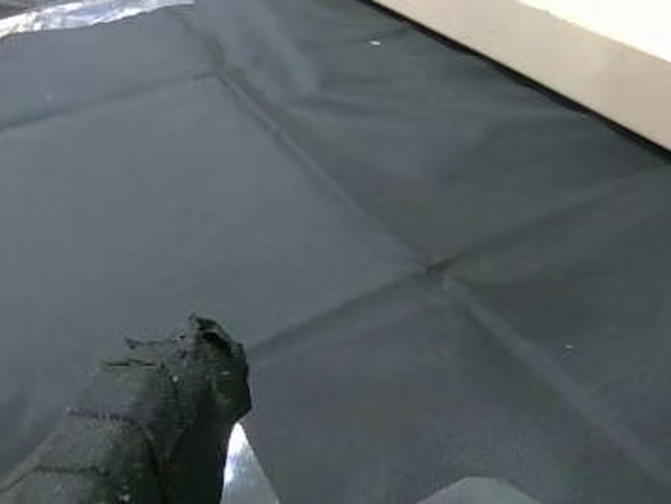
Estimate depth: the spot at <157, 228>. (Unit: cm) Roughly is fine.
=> 29
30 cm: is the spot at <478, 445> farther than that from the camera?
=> no
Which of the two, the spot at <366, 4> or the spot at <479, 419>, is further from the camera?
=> spot at <366, 4>
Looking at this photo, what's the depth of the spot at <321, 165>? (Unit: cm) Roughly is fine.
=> 31
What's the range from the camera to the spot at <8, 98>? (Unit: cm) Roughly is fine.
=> 39
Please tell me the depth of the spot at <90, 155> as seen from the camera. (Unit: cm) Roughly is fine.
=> 34
